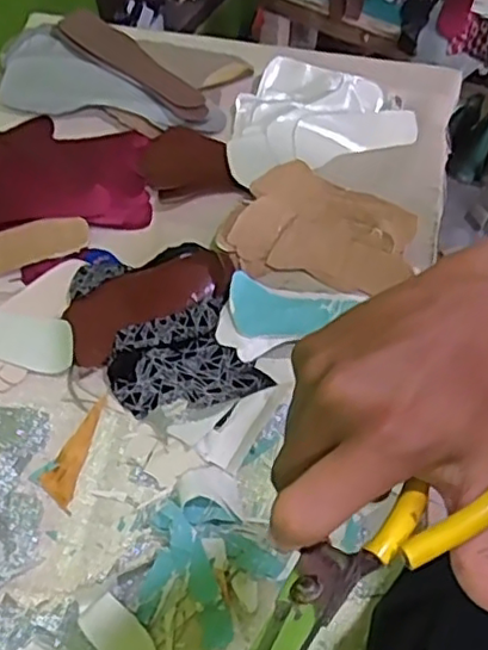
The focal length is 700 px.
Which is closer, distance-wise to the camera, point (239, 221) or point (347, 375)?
point (347, 375)

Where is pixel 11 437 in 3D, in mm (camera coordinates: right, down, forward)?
(-238, 115, 722)

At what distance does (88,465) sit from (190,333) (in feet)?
0.58

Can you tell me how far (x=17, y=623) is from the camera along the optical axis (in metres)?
0.63

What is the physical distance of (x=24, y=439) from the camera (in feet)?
2.37

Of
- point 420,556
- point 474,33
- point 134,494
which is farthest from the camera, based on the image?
point 474,33

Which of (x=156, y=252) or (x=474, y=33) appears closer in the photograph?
(x=156, y=252)

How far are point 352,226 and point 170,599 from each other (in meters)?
0.47

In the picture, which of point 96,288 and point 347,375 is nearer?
point 347,375

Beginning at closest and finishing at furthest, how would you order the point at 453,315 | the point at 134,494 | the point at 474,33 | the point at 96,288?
the point at 453,315 → the point at 134,494 → the point at 96,288 → the point at 474,33

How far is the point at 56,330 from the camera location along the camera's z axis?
752mm

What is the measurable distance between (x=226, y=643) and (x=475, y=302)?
0.46 m

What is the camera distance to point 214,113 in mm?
944

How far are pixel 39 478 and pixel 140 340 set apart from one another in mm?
175

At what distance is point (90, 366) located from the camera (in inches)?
29.40

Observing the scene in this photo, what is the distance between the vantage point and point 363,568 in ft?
0.82

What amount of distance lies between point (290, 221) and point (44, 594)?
19.10 inches

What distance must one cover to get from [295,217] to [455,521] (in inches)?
24.56

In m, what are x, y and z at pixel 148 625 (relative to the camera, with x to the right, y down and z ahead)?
(-0.087, 0.275, 0.629)

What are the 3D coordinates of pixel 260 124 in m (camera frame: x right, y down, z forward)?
(0.022, -0.260, 0.936)

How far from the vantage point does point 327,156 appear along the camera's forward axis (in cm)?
93.6

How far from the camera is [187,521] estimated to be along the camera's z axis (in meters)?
0.67

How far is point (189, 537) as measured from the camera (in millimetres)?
659
